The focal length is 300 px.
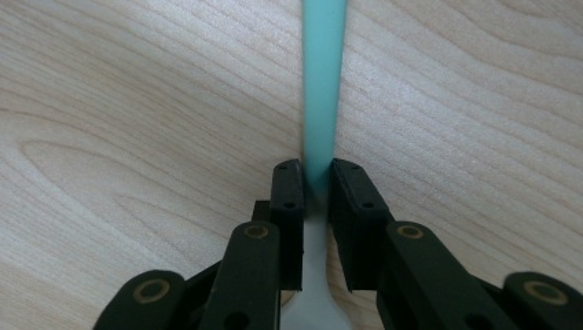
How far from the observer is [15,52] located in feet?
0.346

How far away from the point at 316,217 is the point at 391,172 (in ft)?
0.114

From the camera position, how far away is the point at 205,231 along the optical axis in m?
0.114

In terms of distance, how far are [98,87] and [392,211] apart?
11.6 cm

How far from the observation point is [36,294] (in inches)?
4.70

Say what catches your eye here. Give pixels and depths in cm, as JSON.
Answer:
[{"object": "thin teal strip", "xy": [323, 83], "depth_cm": 8.5}]

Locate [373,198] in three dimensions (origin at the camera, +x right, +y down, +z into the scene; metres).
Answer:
(0.020, 0.008, 0.074)

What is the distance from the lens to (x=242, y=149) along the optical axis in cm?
10.9

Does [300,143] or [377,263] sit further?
[300,143]

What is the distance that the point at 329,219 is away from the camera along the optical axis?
95 mm

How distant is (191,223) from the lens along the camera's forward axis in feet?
0.372

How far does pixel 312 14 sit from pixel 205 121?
5.2 centimetres

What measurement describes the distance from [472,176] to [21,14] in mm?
169

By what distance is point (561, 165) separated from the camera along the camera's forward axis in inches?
4.20

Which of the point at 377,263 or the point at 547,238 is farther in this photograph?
the point at 547,238

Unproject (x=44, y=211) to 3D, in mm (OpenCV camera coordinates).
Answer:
(-94, 18, 114)

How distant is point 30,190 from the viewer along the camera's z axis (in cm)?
11.2
